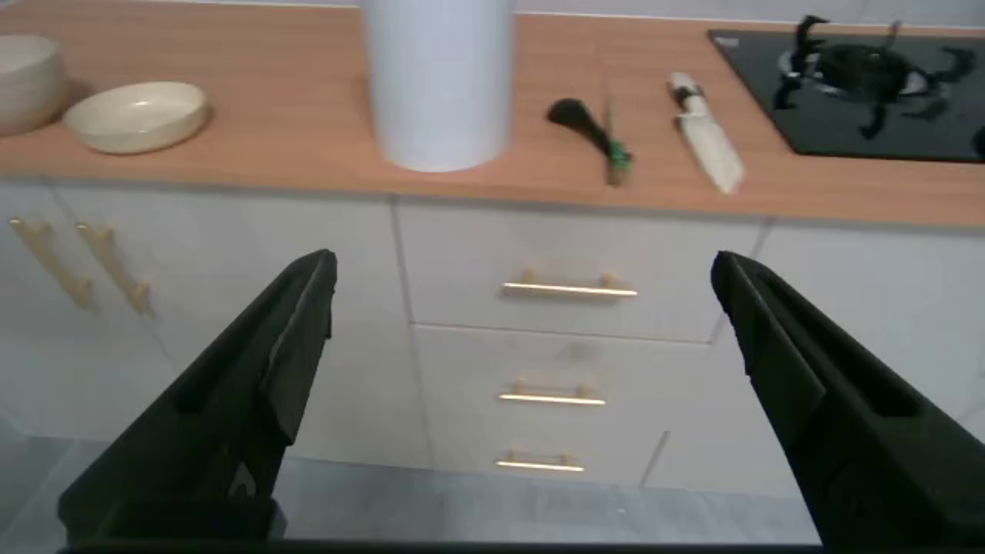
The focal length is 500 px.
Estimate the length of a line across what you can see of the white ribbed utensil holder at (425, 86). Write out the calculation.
Actual size ≈ 13.0 cm
Edge pixels: (370, 86), (511, 86)
Size in pixels = 511 − 370 = 141 px
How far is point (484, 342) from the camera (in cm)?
65.0
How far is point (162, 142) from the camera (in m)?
0.502
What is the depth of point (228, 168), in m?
0.480
